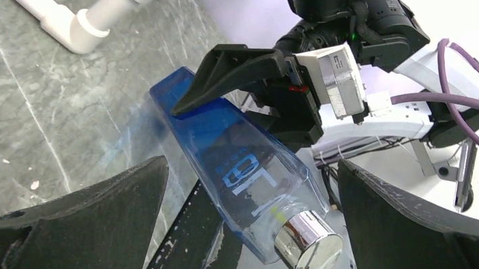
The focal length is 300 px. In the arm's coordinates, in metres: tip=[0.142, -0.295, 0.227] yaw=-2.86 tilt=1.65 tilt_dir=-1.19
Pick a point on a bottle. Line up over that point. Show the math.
Bottle: at (255, 177)
Spot straight below the gripper: (48, 262)
Offset right in the picture ≈ 0.030 m
Offset up in the picture ≈ 0.020 m
Picture right, in the arm's axes = (cos(yaw), sin(yaw)) = (cos(-2.86), sin(-2.86)) = (-0.961, -0.278)
Picture up, in the arm's axes = (-sin(yaw), cos(yaw)) = (0.278, -0.961)
Move = offset right * picture right + offset up * picture up = 0.030 * (-0.961, -0.278) + 0.020 * (0.278, -0.961) = (-0.023, -0.028) m
Goal = tip + move = (0.142, -0.295) + (-0.023, -0.028) = (0.119, -0.323) m
Distance to move = sqrt((-0.023)^2 + (-0.028)^2) = 0.036 m
Already lined up (within 0.02 m)? 0.036 >= 0.02, so no
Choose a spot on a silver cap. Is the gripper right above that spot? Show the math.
Silver cap: at (307, 240)
Spot straight below the gripper: (48, 262)
Offset right in the picture ≈ 0.032 m
Offset up in the picture ≈ -0.031 m (as if seen from straight overhead; perspective puts the point's pixel above the landing spot)
Picture right, in the arm's axes = (cos(yaw), sin(yaw)) = (cos(-2.86), sin(-2.86)) = (-0.961, -0.278)
Picture up, in the arm's axes = (-sin(yaw), cos(yaw)) = (0.278, -0.961)
Move = offset right * picture right + offset up * picture up = 0.032 * (-0.961, -0.278) + (-0.031) * (0.278, -0.961) = (-0.039, 0.021) m
Goal = tip + move = (0.142, -0.295) + (-0.039, 0.021) = (0.103, -0.274) m
Distance to move = sqrt((-0.039)^2 + 0.021^2) = 0.044 m
Lined up (within 0.02 m)? 0.044 >= 0.02, so no
